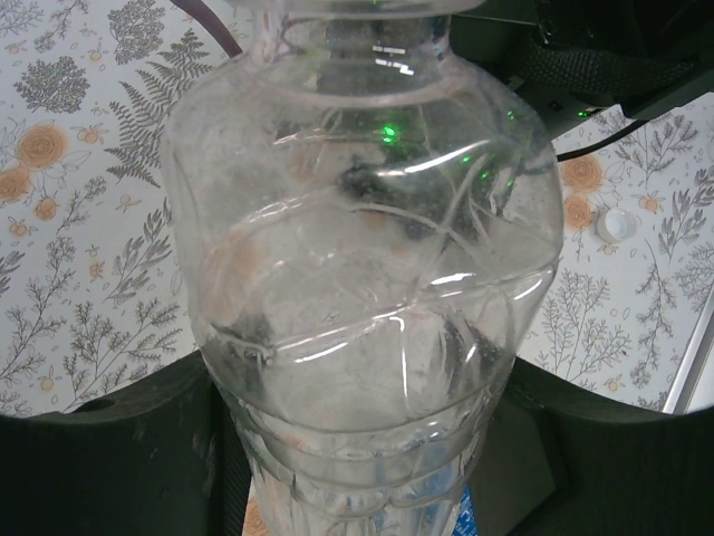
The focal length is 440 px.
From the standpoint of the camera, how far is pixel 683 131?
1.367 ft

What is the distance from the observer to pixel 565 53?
136 millimetres

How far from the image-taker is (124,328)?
13.91 inches

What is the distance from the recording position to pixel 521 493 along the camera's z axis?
77mm

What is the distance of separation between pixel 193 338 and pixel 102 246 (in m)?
0.112

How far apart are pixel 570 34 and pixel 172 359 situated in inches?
13.26

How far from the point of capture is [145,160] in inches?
15.05

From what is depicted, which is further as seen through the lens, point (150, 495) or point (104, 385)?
point (104, 385)

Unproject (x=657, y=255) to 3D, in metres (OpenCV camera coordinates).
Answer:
(0.275, -0.012, 0.391)

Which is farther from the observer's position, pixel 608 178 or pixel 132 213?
pixel 608 178

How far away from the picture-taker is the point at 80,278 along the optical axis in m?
0.359

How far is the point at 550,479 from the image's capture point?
6.4 cm

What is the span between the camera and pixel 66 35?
1.318 ft

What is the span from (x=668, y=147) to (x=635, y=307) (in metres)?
0.162

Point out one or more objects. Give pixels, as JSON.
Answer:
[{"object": "plain bottle", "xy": [357, 280]}]

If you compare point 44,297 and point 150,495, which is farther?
point 44,297

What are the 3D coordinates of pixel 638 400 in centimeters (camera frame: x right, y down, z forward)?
(24.1, 11.1, 36.4)

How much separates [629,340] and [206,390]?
39.3cm
